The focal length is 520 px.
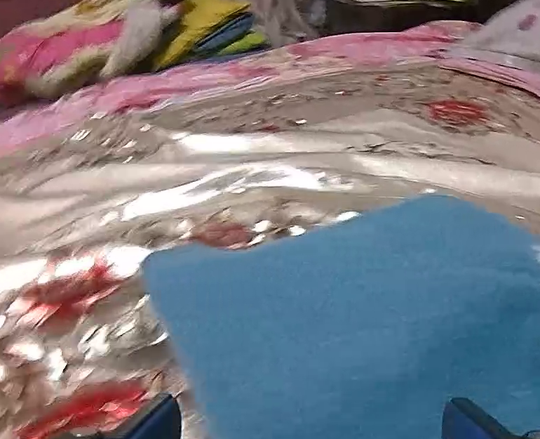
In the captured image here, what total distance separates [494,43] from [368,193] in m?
0.504

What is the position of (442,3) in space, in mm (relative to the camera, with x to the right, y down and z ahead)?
(477, -631, 1352)

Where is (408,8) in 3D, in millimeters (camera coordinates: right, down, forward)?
(388, -619, 1395)

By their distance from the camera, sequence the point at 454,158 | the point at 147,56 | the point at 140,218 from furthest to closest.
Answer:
the point at 147,56 > the point at 454,158 > the point at 140,218

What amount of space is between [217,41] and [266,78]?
84.3cm

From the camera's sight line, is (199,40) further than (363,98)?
Yes

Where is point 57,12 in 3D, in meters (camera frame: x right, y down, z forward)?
(-0.811, -0.799, 1.761)

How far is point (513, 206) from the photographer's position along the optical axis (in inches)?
17.96

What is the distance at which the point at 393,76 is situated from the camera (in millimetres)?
864

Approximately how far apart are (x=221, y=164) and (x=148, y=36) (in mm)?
1143

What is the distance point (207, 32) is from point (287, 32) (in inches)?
15.59

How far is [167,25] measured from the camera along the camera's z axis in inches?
62.72

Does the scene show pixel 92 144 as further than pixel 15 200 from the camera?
Yes

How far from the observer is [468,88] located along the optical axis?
0.777 meters

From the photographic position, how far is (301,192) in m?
0.515

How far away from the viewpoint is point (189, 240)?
454mm

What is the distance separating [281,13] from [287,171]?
1.588 meters

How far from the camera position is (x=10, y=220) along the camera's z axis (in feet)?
1.775

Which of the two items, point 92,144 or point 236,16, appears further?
point 236,16

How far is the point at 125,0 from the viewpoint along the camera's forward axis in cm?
166.9

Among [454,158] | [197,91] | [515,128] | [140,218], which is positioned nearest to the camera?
[140,218]

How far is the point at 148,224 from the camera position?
48.5cm

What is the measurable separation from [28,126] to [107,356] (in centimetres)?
77.6
